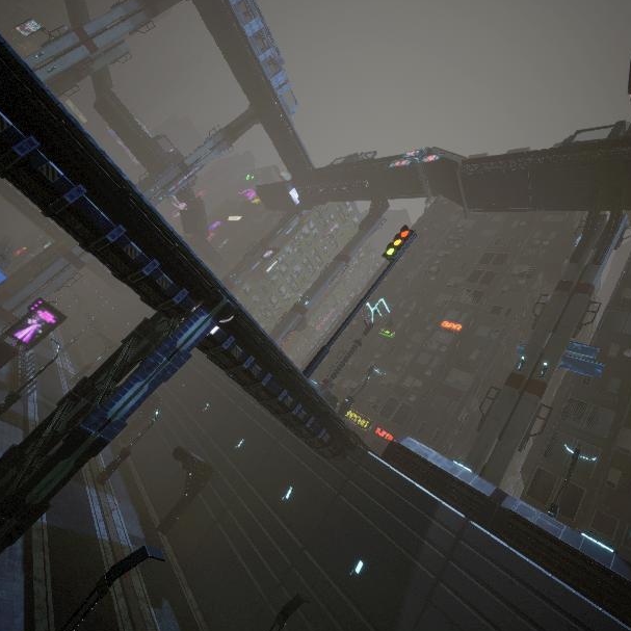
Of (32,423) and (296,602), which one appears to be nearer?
(296,602)

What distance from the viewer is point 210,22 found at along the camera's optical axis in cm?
4063

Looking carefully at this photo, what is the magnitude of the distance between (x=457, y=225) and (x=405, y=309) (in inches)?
608

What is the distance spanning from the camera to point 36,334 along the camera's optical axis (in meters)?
24.7

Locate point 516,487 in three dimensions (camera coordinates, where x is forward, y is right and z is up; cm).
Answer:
(4963, 2960, -2530)

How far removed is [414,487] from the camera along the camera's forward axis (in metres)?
17.0

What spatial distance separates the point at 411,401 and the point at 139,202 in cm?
2786

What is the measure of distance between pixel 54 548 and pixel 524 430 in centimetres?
2495

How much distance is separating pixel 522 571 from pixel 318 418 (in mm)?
10110

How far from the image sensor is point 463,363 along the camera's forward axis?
32.4 metres

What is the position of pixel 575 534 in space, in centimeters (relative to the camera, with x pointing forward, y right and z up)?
(1396, 1075, -907)

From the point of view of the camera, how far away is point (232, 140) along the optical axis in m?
47.9

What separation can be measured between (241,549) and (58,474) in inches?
506

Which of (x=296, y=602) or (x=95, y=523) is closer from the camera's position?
(x=296, y=602)

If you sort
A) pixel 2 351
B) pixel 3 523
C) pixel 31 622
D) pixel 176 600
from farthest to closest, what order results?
pixel 2 351 → pixel 176 600 → pixel 31 622 → pixel 3 523

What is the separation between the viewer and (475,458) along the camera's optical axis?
808 inches

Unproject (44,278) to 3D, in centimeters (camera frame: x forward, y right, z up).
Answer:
(3747, -3087, 427)

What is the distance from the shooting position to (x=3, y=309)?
117 ft

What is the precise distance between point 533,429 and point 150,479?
157ft

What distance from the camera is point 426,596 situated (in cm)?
1409

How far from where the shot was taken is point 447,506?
15785 millimetres

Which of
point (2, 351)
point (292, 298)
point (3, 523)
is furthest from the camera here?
point (292, 298)
